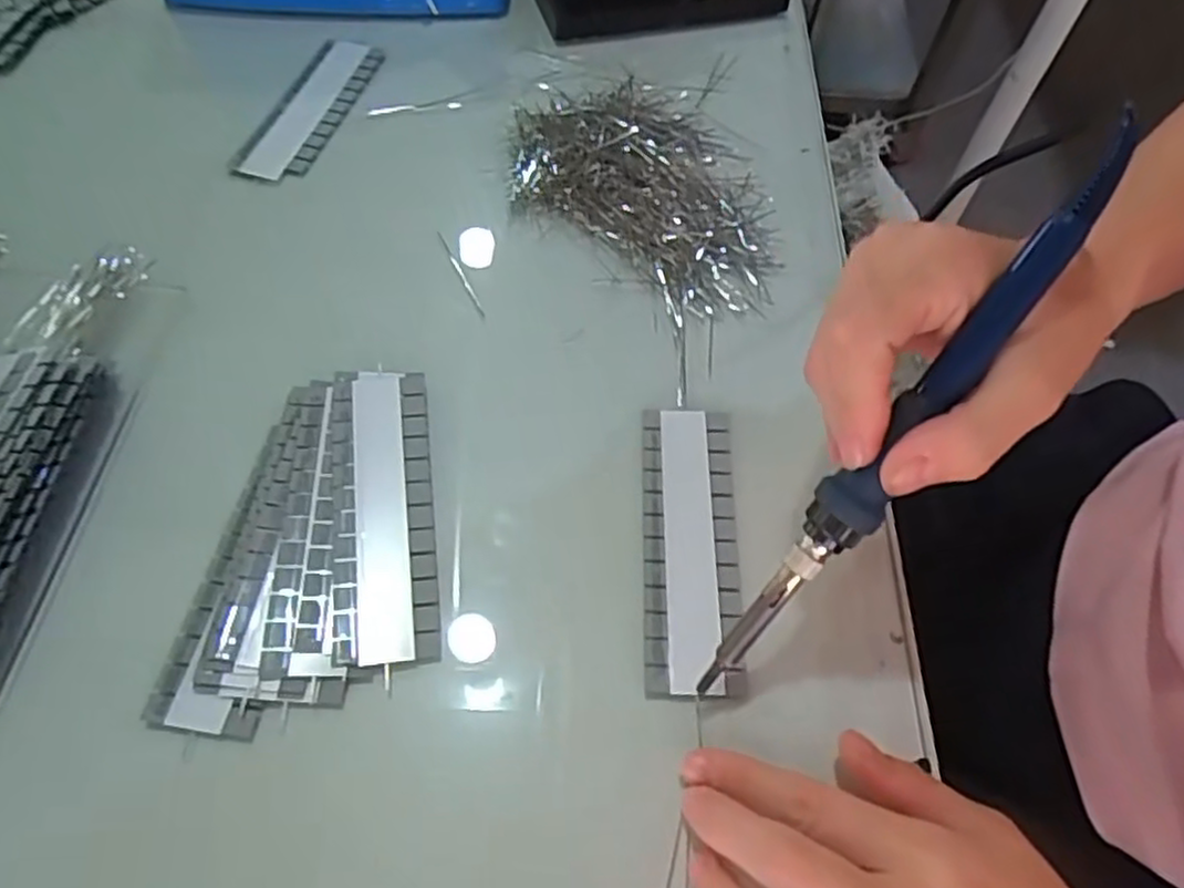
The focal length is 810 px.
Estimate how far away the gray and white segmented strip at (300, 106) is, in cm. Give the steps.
Edge pixels: (367, 45), (258, 180)
Physical span ≈ 9.8 cm
Span in pixels = √((367 - 258)² + (180 - 45)²) = 174 px
Depth = focal length · physical span / span in pixels = 810 · 9.8 / 174 = 45.6 cm
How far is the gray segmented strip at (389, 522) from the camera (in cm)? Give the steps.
Edge pixels: (393, 373), (398, 664)
Physical span ≈ 11.8 cm
Span in pixels = √((398 - 393)² + (664 - 373)²) = 291 px
Depth = focal length · physical span / span in pixels = 810 · 11.8 / 291 = 32.8 cm
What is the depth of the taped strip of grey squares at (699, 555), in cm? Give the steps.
Edge pixels: (693, 409), (691, 696)
Physical span ≈ 11.7 cm
Span in pixels = √((693 - 691)² + (696 - 409)²) = 287 px
Depth = focal length · physical span / span in pixels = 810 · 11.7 / 287 = 33.0 cm
